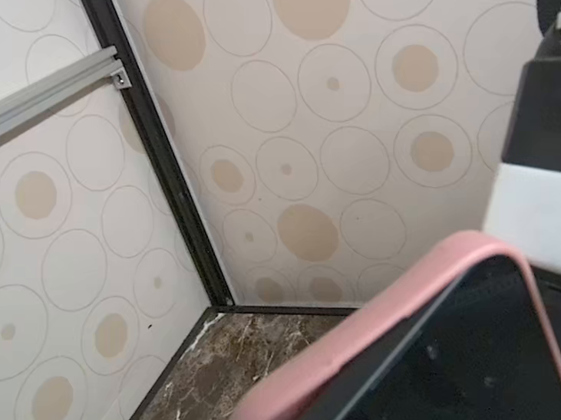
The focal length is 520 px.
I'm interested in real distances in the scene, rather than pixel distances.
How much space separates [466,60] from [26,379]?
0.653 meters

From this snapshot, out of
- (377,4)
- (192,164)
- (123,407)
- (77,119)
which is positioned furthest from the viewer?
(192,164)

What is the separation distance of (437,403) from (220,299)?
88.2 centimetres

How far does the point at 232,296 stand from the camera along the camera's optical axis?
3.225ft

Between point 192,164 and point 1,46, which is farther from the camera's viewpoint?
point 192,164

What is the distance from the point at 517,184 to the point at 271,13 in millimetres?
612

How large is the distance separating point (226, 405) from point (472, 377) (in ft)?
2.186

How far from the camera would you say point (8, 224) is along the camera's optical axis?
2.152ft

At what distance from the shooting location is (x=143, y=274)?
2.774 ft

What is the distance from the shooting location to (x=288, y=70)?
70.6cm

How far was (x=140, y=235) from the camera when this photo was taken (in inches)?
33.04

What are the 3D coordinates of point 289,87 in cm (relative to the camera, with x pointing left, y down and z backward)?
(-1.5, -16.3, -71.9)

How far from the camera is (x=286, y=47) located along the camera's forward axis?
689 mm

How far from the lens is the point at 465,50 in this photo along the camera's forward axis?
596 millimetres

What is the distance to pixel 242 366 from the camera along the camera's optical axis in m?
0.776

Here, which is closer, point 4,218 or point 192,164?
point 4,218

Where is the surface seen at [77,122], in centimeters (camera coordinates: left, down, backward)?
(28.4, -11.8, -74.1)

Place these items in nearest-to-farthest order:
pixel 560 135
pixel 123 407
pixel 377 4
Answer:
pixel 560 135
pixel 377 4
pixel 123 407

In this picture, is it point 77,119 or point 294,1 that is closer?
point 294,1

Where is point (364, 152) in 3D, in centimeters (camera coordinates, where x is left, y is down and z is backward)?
(-12.2, -7.8, -72.4)

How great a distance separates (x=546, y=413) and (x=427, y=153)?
1.940ft

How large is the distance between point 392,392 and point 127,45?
0.772m

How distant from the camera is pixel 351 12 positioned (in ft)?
2.065
